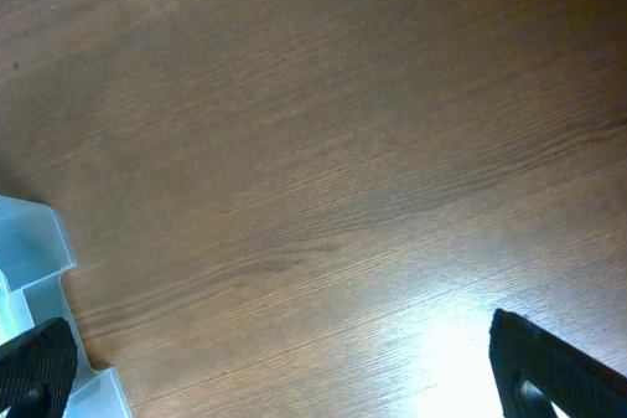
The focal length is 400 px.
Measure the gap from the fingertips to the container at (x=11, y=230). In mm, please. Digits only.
276
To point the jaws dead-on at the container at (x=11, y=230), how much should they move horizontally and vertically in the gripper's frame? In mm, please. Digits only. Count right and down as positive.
(-190, 77)
